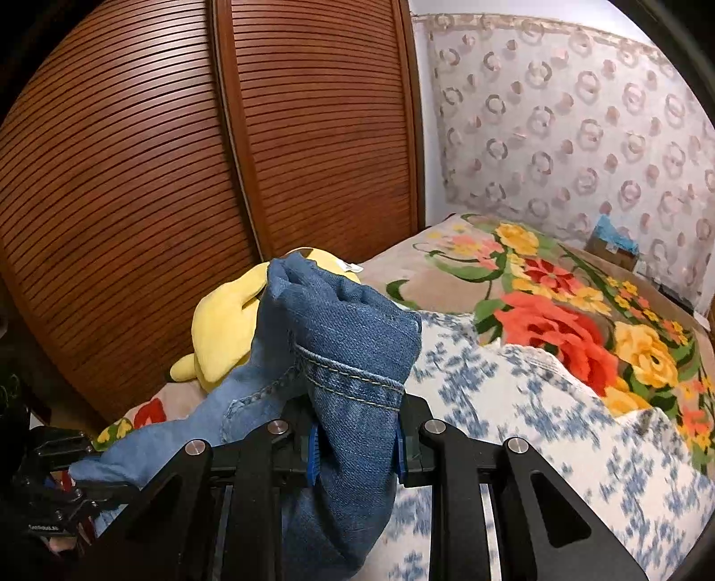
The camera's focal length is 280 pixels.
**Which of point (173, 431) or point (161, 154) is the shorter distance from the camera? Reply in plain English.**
That would be point (173, 431).

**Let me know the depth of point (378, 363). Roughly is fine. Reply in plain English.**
Looks like 0.08 m.

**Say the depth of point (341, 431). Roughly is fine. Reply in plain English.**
About 0.08 m.

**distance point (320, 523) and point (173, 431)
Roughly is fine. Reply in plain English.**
It's about 0.09 m.

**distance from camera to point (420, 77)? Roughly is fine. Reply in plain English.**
Somewhere near 1.40 m.

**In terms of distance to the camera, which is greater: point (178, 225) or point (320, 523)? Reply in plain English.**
Point (178, 225) is more distant.

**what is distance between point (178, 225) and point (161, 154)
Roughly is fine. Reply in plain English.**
That's roughly 0.17 m.

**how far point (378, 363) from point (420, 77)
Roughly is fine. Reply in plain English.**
Looks like 2.10 m.

